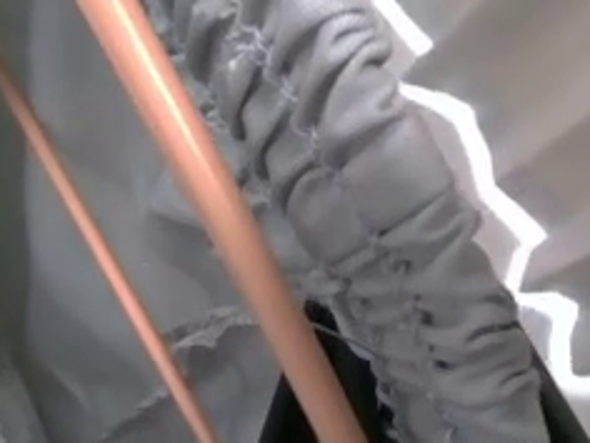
farthest of the spot at (588, 16) and the spot at (431, 26) ... The spot at (431, 26)
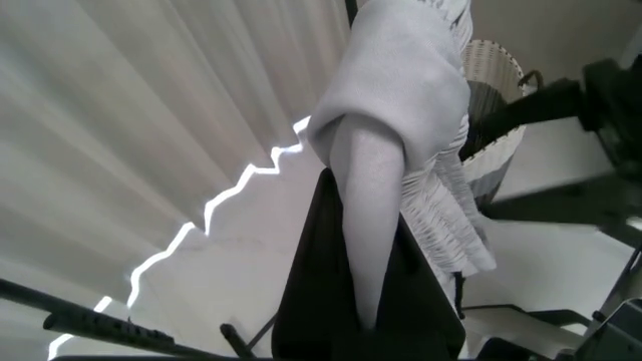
farthest of the spot at (158, 135) and the spot at (288, 80) ... The spot at (288, 80)
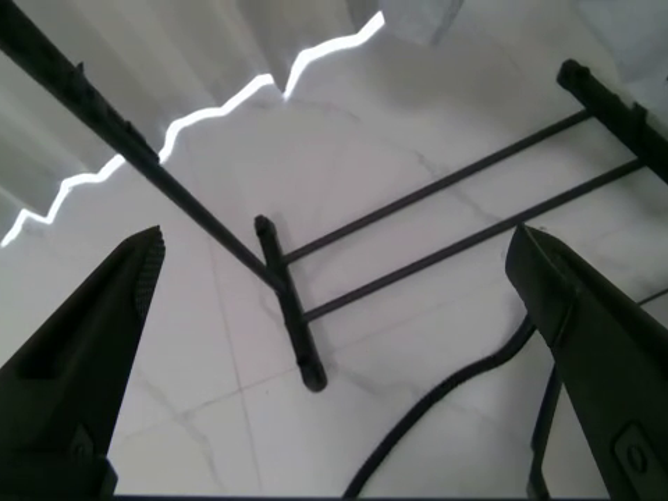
farthest of the spot at (574, 187) and the spot at (149, 120) ... The spot at (149, 120)
